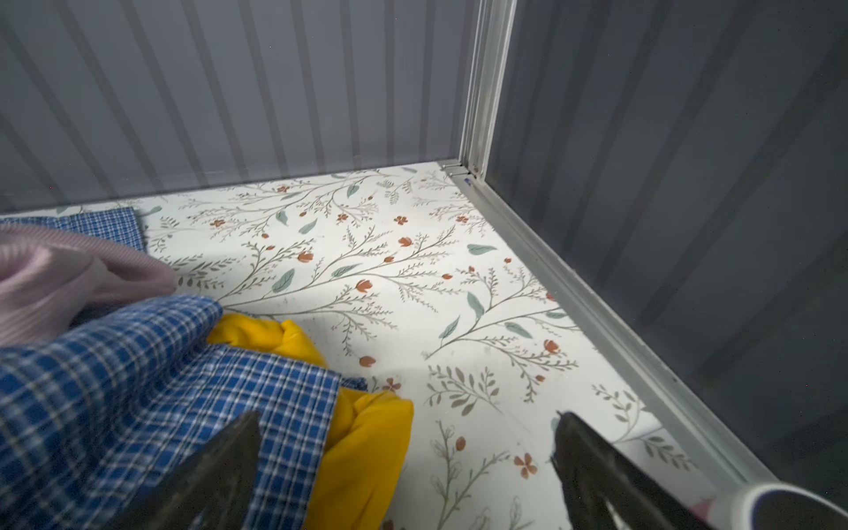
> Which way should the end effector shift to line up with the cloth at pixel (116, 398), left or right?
left
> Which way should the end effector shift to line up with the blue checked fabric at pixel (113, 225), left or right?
left
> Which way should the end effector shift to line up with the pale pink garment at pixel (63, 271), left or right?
left
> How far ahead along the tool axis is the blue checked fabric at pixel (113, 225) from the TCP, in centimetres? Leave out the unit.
24.4
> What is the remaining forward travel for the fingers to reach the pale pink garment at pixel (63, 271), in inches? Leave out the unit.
1.2
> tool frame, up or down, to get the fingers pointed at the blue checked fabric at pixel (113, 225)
down
